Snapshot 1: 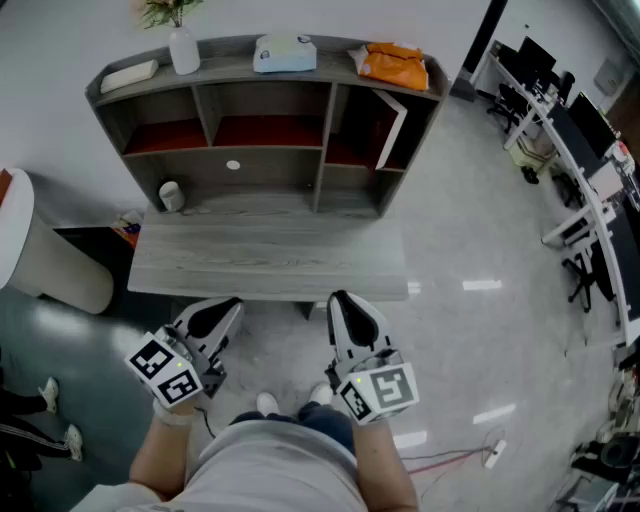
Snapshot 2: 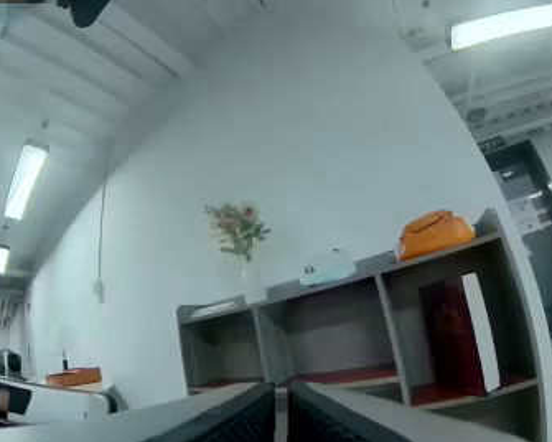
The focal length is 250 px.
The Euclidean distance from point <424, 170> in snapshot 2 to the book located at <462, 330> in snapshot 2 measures 0.42 meters.
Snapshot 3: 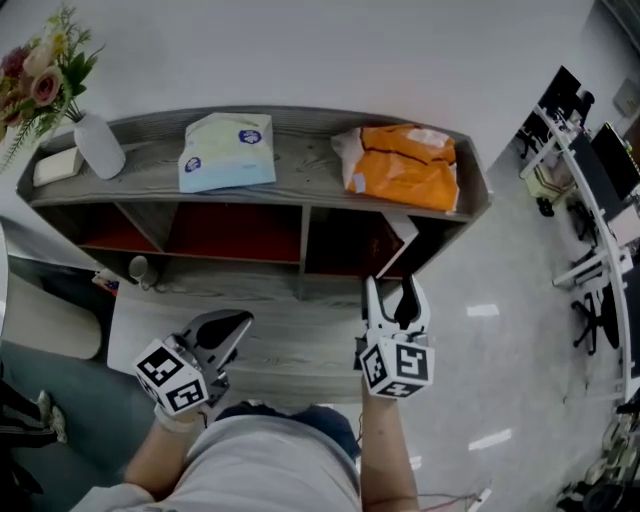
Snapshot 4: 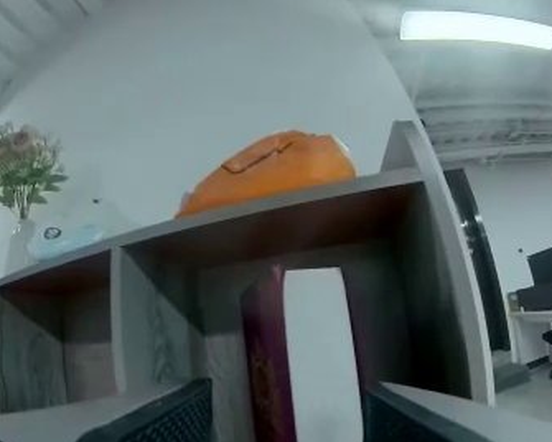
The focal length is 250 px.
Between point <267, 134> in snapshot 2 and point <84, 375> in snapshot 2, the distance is 1.58 meters.
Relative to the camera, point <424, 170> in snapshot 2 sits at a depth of 0.60 meters.
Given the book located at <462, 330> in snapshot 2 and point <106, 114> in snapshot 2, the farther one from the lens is point <106, 114> in snapshot 2.
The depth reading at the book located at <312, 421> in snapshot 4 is 0.10 meters.
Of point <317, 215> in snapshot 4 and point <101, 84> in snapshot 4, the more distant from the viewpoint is point <101, 84> in snapshot 4.
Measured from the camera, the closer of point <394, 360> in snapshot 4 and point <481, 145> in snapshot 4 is point <394, 360> in snapshot 4.
